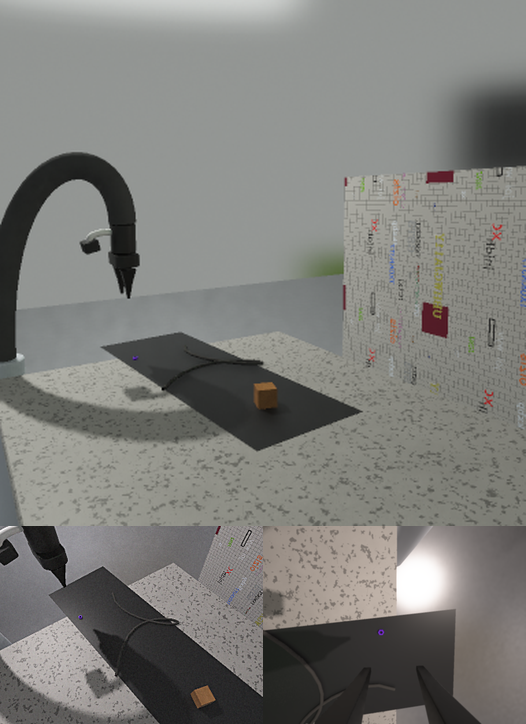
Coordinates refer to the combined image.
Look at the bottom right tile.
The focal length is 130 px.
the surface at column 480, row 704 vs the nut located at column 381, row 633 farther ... the surface at column 480, row 704
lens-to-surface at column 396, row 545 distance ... 0.227 m
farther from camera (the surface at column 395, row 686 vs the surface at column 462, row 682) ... the surface at column 462, row 682
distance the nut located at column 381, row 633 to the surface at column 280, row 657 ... 0.197 m
